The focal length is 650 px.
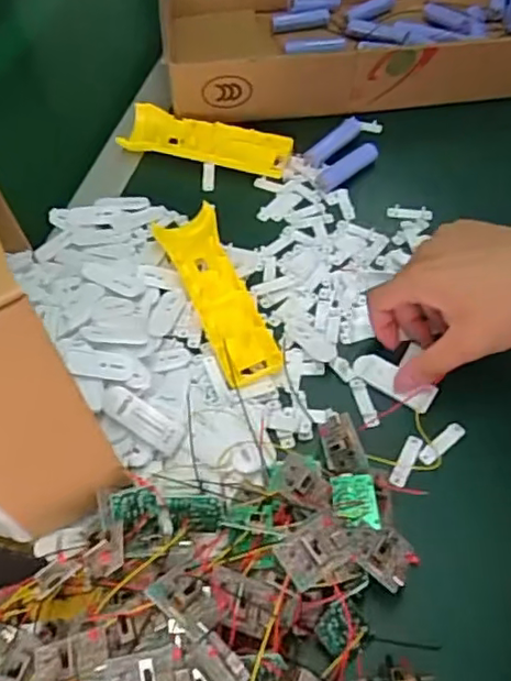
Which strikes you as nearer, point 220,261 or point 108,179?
point 220,261

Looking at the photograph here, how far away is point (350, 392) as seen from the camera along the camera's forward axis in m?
0.473

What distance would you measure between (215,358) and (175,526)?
0.425 ft

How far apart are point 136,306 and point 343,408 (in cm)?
17.1

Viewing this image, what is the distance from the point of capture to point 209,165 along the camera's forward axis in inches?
23.44

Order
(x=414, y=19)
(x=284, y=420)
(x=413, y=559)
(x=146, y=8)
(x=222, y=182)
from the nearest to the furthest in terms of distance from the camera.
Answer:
(x=413, y=559) < (x=284, y=420) < (x=222, y=182) < (x=414, y=19) < (x=146, y=8)

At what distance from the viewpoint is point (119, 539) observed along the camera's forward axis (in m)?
0.362

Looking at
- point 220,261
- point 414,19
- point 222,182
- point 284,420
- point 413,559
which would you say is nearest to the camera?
point 413,559

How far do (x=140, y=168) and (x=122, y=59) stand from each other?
74.9 cm

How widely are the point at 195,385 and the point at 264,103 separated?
300mm

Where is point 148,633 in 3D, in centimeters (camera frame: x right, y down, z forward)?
(-5.3, 14.2, 33.0)

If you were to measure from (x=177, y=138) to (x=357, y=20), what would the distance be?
0.256 m

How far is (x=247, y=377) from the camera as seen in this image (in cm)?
46.5

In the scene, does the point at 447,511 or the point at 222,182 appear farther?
the point at 222,182

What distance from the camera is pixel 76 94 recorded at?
52.69 inches

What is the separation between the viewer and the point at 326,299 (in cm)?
51.2

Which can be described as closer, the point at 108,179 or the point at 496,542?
the point at 496,542

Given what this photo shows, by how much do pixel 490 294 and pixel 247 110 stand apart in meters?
0.325

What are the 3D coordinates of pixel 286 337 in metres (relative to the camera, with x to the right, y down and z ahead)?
(0.022, -0.004, 0.489)

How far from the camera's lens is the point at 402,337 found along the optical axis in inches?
19.51

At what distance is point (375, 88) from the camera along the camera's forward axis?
1.984 feet

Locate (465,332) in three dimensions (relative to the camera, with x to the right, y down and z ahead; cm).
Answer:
(12.9, -0.6, 41.2)

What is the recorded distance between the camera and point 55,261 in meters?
0.533
